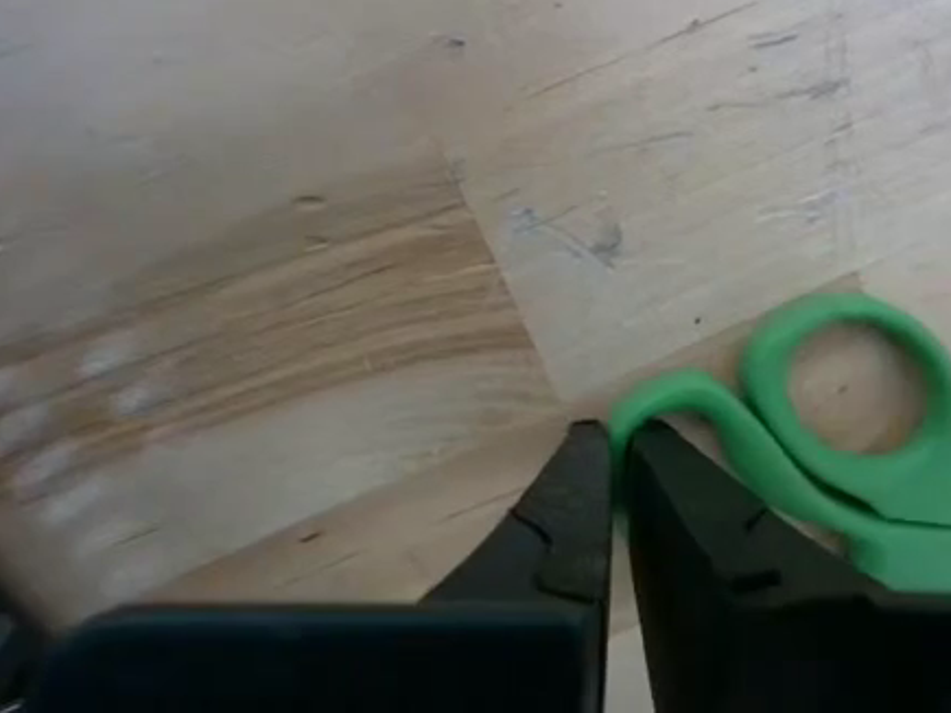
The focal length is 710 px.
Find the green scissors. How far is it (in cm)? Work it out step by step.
Location: (899, 501)
Edge pixels: (814, 520), (903, 314)
Size in the image = √((903 − 814)² + (520 − 314)²) = 224 px
True size ≈ 3.4 cm
Distance from the camera = focal length × true size ÷ size in the image = 710 × 3.4 ÷ 224 = 10.8 cm
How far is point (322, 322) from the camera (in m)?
0.096
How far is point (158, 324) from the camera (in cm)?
9.4
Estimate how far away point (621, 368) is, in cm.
10.2
